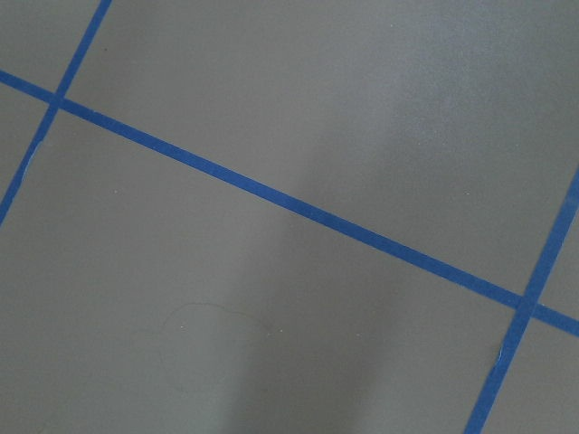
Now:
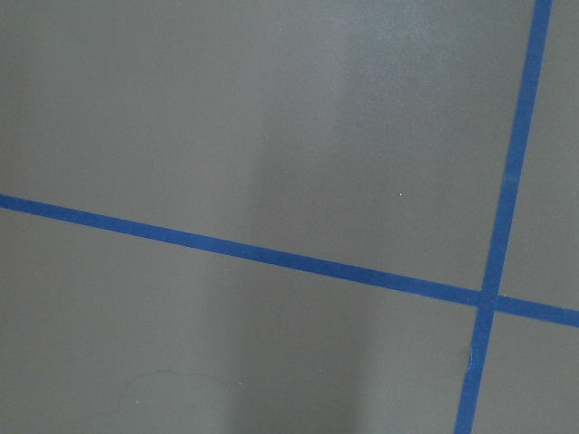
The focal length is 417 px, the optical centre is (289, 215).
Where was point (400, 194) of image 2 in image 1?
[467, 194]
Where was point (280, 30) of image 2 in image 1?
[390, 26]
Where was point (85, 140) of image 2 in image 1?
[190, 83]
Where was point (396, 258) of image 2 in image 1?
[451, 249]
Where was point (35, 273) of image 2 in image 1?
[116, 191]
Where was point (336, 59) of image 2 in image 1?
[435, 62]
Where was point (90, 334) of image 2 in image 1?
[153, 256]
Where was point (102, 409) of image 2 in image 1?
[147, 326]
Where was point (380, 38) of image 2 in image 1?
[479, 53]
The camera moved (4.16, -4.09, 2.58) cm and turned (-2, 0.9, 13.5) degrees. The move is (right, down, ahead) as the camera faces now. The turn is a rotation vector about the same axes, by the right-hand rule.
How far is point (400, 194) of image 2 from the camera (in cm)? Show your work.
In image 1: (467, 194)
Lens distortion: small
Without the rotation = (467, 194) rotated by (2, -0.9, -13.5) degrees = (449, 140)
Disparity in y = 140 - 194 = -54 px
Pixels from centre = 140 - 215 = -75 px
Depth = (focal length * move down - pixels from centre * move ahead) / disparity = (417 * (-4.09) - (-75) * 2.58) / (-54) = (-1705.53 - (-193.5)) / (-54) = -1512.03 / (-54) = 28.0 cm
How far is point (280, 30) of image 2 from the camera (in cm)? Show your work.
In image 1: (390, 26)
Lens distortion: small
Without the rotation = (390, 26) rotated by (2, -0.9, -13.5) degrees = (336, -9)
Disparity in x = 336 - 280 = 56 px
Pixels from centre = 336 - 289 = 47 px
Depth = (focal length * move right - pixels from centre * move ahead) / disparity = (417 * 4.16 - 47 * 2.58) / 56 = (1734.72 - 121.26) / 56 = 1613.46 / 56 = 28.8 cm
